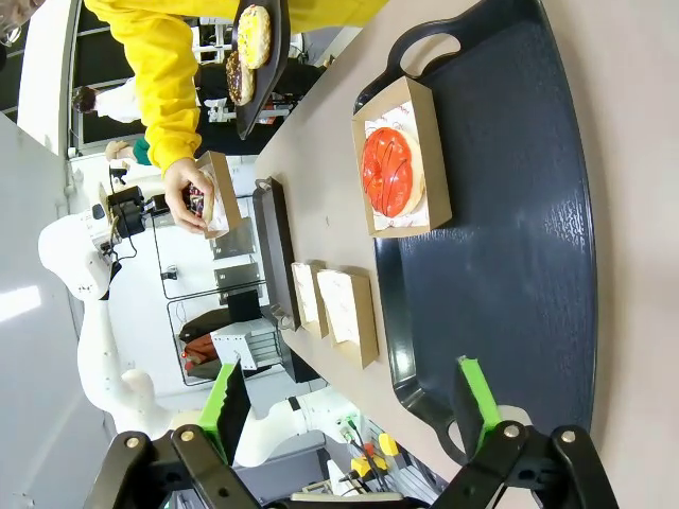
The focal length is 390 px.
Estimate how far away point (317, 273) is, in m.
0.651
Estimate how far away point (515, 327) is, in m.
0.299
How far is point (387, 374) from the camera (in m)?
0.554
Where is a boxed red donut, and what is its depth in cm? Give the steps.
Location: (397, 140)
Opposite edges: (388, 87), (412, 235)
Span in the image = √((412 − 388)² + (235 − 87)²) = 150 px
Actual span ≈ 14.9 cm
Distance from the camera = focal length × actual span ÷ span in the image = 390 × 14.9 ÷ 150 = 38.7 cm
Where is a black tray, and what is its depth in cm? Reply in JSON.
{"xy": [495, 286], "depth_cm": 31.3}
